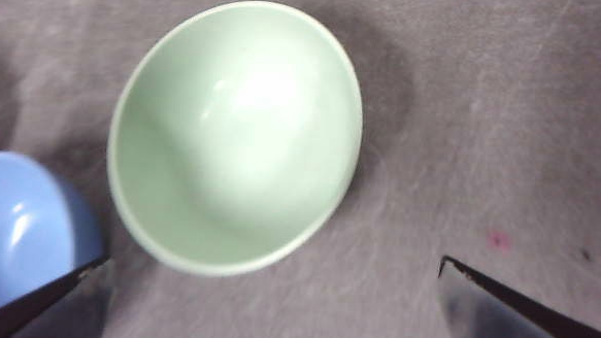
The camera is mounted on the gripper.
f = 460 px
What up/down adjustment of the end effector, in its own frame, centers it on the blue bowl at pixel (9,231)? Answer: 8.2 cm down
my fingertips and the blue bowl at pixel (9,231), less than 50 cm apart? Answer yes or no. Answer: yes
